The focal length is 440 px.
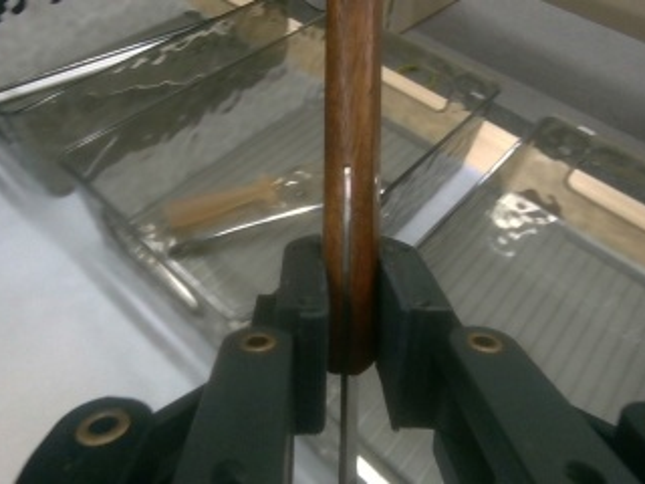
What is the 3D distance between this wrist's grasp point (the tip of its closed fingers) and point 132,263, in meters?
0.208

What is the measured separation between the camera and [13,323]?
0.846 ft

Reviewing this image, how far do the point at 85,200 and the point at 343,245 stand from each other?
0.216 metres

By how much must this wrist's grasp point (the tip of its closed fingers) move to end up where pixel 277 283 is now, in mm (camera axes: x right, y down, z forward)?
(-35, 21, 178)

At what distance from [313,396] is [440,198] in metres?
0.301

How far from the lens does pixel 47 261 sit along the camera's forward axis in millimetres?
285

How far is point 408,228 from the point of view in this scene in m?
0.332

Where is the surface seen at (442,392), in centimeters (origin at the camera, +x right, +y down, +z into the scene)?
(2.0, 2.5, 7.3)

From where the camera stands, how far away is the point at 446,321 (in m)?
0.074

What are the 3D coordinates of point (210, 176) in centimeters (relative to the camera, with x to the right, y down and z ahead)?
(-8.8, -5.1, 34.2)

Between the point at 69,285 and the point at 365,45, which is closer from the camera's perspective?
the point at 365,45

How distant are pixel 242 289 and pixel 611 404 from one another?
23.5 cm

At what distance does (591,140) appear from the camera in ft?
0.967

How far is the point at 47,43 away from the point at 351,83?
16.53 inches

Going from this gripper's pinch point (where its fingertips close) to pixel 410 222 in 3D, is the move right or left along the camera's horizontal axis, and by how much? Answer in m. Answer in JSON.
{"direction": "right", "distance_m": 0.061}

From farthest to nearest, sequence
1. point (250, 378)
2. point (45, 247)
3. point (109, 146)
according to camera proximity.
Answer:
point (45, 247), point (109, 146), point (250, 378)

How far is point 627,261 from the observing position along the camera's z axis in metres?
0.328

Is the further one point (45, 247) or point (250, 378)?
point (45, 247)

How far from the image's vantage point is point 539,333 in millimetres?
290

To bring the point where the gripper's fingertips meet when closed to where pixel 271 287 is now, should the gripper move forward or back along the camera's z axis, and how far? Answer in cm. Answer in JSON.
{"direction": "forward", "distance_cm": 17.6}

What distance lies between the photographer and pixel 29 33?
0.371 meters

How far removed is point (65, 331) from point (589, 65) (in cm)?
227.6

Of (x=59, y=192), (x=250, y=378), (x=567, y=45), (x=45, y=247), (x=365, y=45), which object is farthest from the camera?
(x=567, y=45)

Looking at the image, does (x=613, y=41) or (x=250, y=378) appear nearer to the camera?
(x=250, y=378)

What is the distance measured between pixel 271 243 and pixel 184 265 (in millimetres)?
61

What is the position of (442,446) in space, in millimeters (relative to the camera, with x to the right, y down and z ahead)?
(20, 34, 73)

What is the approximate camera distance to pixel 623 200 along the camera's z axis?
1.005 feet
